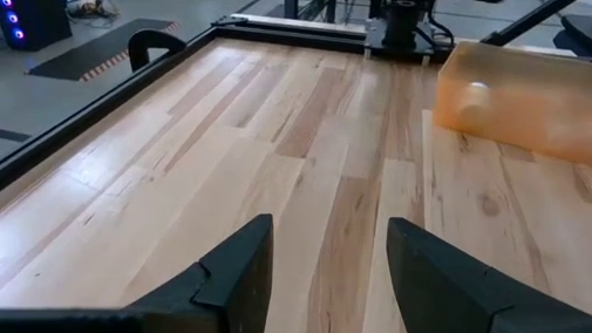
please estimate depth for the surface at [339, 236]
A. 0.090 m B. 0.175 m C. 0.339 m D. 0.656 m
C

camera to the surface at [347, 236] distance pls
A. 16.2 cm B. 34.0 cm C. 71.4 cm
B

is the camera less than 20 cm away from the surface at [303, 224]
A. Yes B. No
B

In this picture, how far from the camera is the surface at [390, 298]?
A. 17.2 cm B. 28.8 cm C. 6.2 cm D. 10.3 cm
B

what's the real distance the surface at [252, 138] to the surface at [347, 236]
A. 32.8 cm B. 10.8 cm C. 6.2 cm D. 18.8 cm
D

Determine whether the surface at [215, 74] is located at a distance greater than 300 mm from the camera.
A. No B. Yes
B

